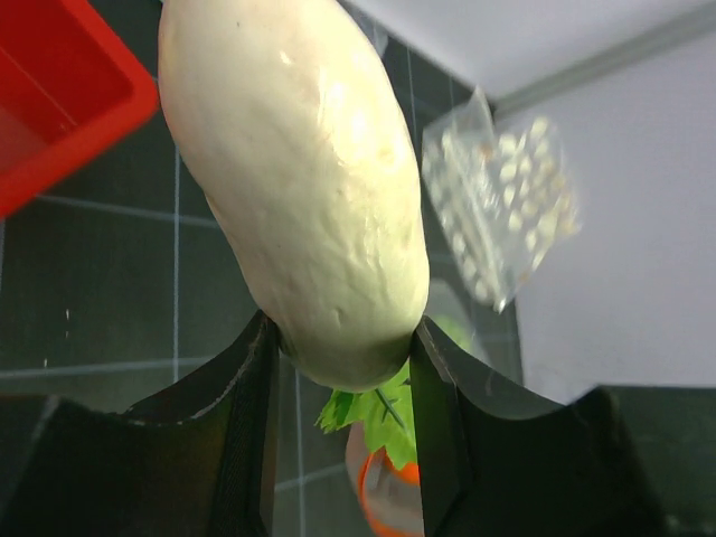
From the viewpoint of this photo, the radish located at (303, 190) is 0.096 meters away.
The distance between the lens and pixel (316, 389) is 0.400 meters.
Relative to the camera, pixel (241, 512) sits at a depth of 0.084 meters.
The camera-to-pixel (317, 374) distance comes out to 0.134 meters.
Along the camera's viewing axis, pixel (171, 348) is 0.314 meters out.
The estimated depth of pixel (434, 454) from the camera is 0.102 meters.
